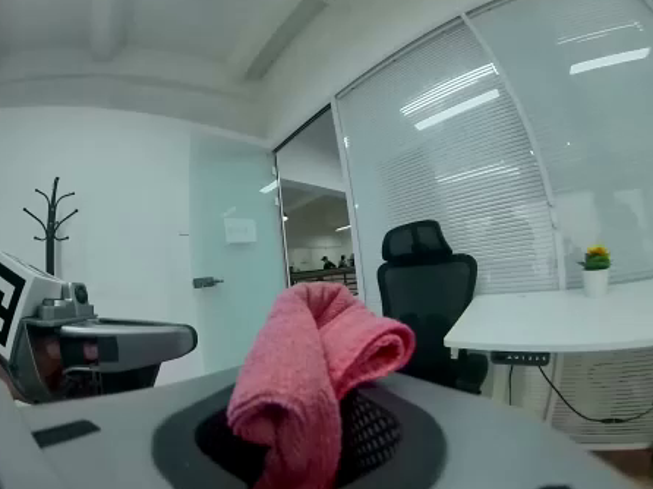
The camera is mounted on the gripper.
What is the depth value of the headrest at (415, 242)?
I'd estimate 103.1 cm.
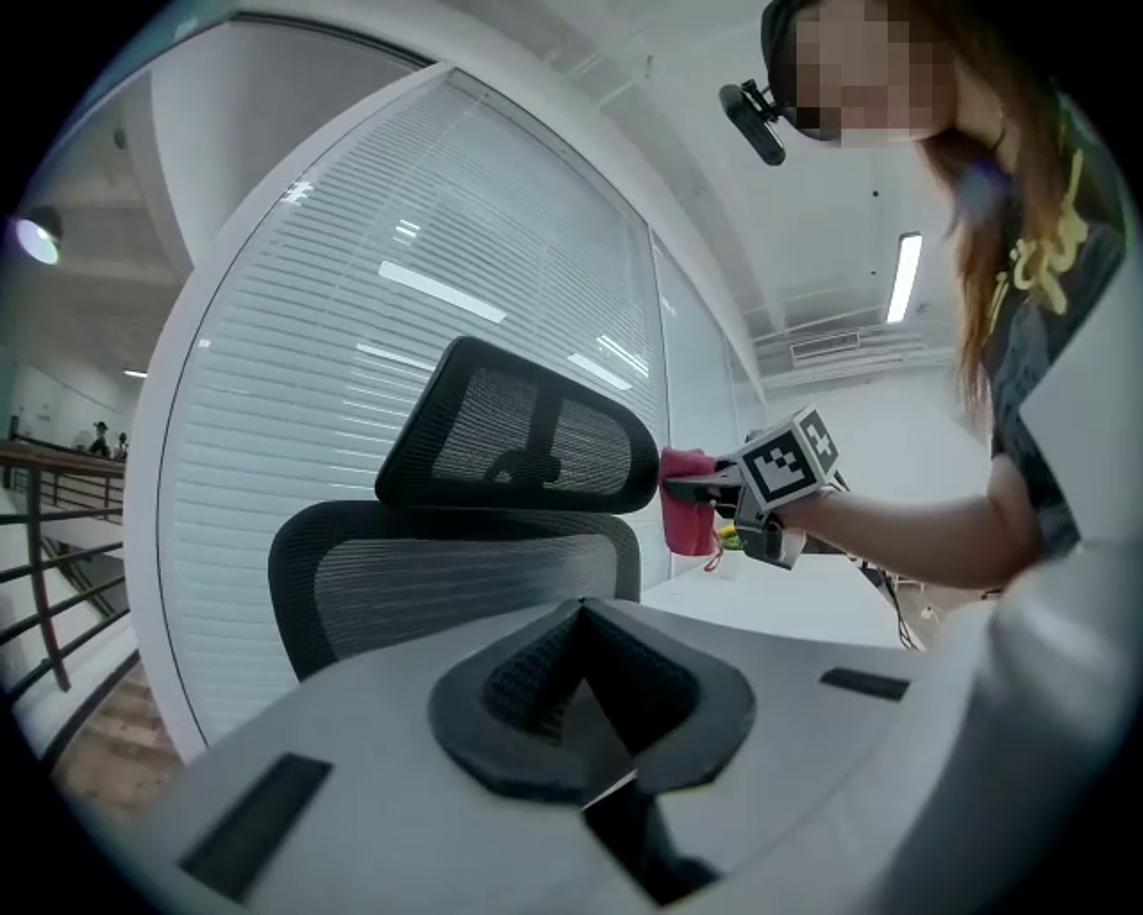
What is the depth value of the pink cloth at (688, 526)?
I'd estimate 33.1 cm.
